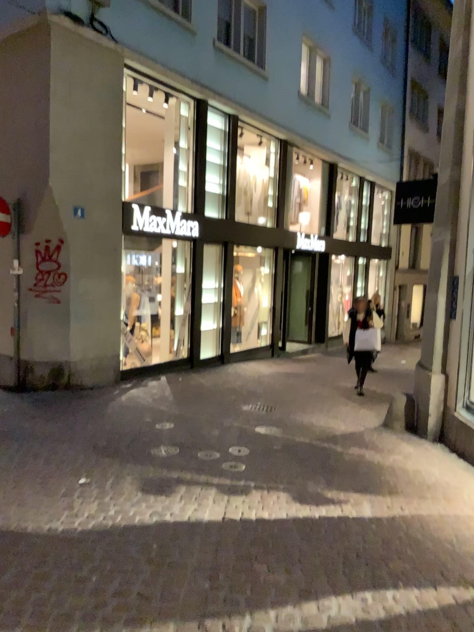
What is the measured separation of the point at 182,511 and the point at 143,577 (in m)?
0.86

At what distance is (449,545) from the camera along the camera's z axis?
10.2 ft

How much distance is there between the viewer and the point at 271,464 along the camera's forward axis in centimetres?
453

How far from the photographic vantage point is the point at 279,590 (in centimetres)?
259

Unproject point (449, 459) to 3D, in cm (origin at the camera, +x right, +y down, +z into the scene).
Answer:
(197, 139, 486)

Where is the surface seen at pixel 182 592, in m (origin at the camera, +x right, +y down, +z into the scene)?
(-0.26, 1.36, 2.53)

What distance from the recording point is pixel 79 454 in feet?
14.9

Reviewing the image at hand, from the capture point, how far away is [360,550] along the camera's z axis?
9.93 ft

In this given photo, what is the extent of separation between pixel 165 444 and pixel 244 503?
4.91 ft

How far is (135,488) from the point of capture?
3855mm

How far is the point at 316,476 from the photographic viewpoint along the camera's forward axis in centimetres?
425

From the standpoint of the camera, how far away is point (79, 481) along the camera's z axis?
3.94 m

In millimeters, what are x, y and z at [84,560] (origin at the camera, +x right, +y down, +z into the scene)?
(-807, 1333, 2791)

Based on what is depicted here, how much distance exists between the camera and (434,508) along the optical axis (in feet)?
12.0
